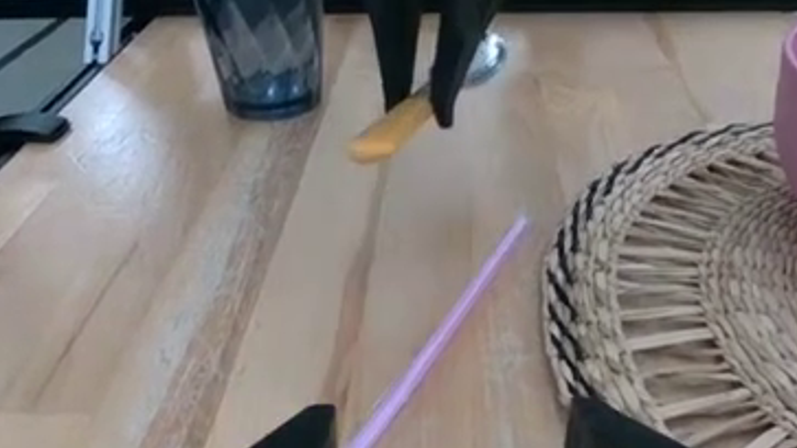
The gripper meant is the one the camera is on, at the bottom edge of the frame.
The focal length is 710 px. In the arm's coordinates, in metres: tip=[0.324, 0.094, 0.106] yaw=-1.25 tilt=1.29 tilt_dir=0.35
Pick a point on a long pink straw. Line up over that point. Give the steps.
Long pink straw: at (369, 433)
Where the gripper would land: below the image
Gap right in the image ≈ -0.022 m
Gap up in the image ≈ 0.099 m
Image right, in the arm's axes = (cos(yaw), sin(yaw)) = (cos(-1.25), sin(-1.25)) = (0.315, -0.949)
Image up, in the arm's axes = (-sin(yaw), cos(yaw)) = (0.949, 0.315)
Move = gap right × image right + gap up × image up = -0.022 × (0.315, -0.949) + 0.099 × (0.949, 0.315) = (0.087, 0.052) m
New position = tip + move = (0.324, 0.094) + (0.087, 0.052) = (0.411, 0.146) m
Distance to move = √(0.087² + 0.052²) = 0.101 m
Lined up to begin with (within 0.02 m)? 0.101 ≥ 0.02, so no
